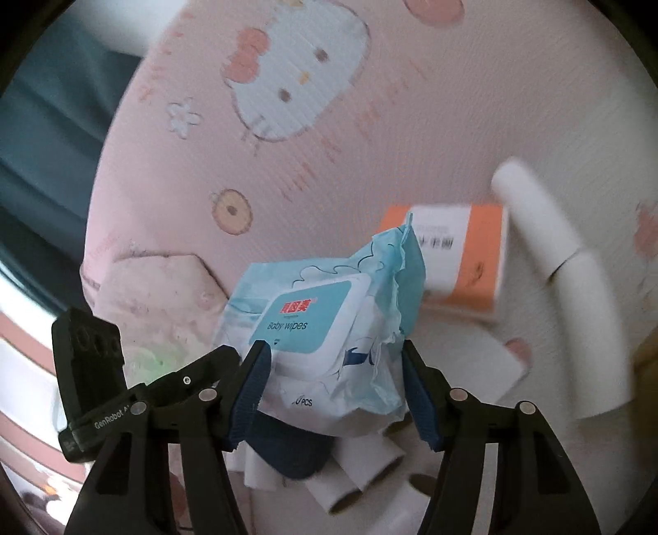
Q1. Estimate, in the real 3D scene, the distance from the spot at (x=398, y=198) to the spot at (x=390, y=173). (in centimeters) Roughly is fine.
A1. 3 cm

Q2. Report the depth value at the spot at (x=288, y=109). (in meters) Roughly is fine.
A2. 0.21 m

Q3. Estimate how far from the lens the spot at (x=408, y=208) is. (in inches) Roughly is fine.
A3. 9 in

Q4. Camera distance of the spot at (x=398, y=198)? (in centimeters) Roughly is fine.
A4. 23 cm

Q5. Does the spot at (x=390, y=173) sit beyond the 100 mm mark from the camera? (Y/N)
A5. Y

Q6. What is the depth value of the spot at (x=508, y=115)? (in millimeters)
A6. 163 mm

